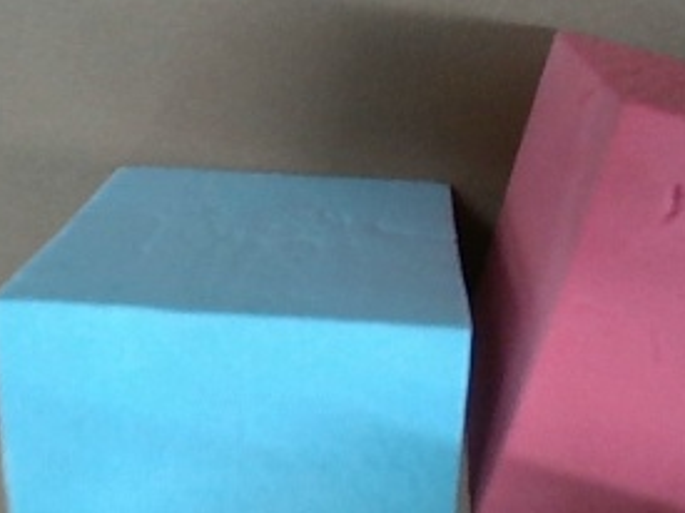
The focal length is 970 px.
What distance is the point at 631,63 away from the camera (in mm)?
140

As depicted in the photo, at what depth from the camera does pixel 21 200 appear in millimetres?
177

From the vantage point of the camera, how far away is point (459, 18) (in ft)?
0.529

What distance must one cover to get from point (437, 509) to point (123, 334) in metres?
0.046

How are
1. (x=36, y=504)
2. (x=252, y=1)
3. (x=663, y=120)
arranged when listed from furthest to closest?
1. (x=252, y=1)
2. (x=36, y=504)
3. (x=663, y=120)

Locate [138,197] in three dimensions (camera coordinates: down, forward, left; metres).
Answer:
(-0.010, 0.158, 0.034)

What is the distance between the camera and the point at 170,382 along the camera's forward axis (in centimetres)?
12.1

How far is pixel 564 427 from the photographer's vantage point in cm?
12.4

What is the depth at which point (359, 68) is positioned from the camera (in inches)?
6.51

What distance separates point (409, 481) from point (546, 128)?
0.059 meters

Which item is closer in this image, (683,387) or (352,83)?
(683,387)

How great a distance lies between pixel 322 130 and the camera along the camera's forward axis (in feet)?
0.556

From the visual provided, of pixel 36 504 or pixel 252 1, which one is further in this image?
pixel 252 1

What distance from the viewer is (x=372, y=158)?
171 millimetres

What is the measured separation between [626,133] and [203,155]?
0.280 ft

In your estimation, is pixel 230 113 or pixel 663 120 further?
pixel 230 113

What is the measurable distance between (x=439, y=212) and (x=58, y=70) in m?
0.071

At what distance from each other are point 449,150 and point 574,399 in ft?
0.199

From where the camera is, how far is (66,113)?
0.560 ft

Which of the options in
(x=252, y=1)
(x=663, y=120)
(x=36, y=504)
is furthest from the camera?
(x=252, y=1)

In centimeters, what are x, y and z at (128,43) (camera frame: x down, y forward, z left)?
(-3.7, 16.6, 3.7)

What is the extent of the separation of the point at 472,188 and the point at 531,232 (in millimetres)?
32

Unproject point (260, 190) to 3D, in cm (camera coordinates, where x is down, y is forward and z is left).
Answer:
(-1.1, 16.3, 1.4)
